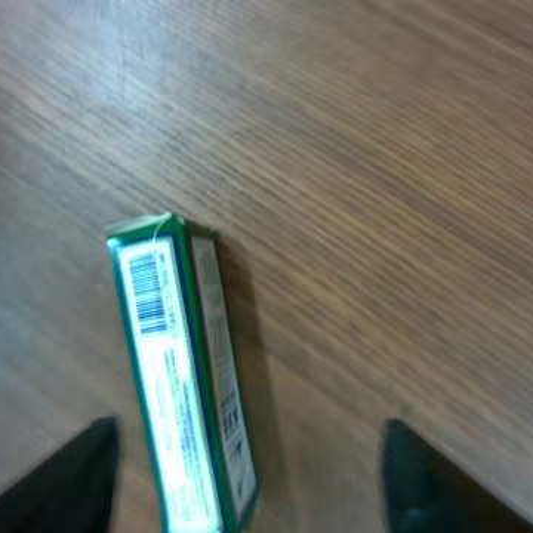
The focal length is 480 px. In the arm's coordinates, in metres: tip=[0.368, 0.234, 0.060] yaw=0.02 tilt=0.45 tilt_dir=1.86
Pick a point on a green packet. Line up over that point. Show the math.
Green packet: pixel (160, 246)
Going straight down, the gripper lands at: (276, 367)
Error right in the image ≈ -0.030 m
Error up in the image ≈ 0.041 m
Image right, in the arm's axes = (cos(yaw), sin(yaw)) = (cos(0.02), sin(0.02)) = (1.000, 0.020)
Image up, in the arm's axes = (-sin(yaw), cos(yaw)) = (-0.020, 1.000)
Move = error right × image right + error up × image up = -0.030 × (1.000, 0.020) + 0.041 × (-0.020, 1.000) = (-0.031, 0.040) m
Goal = tip + move = (0.368, 0.234) + (-0.031, 0.040) = (0.337, 0.274) m
Length of the move = √((-0.031)² + 0.040²) = 0.051 m
Lined up before the move (within 0.02 m)? 0.051 ≥ 0.02, so no
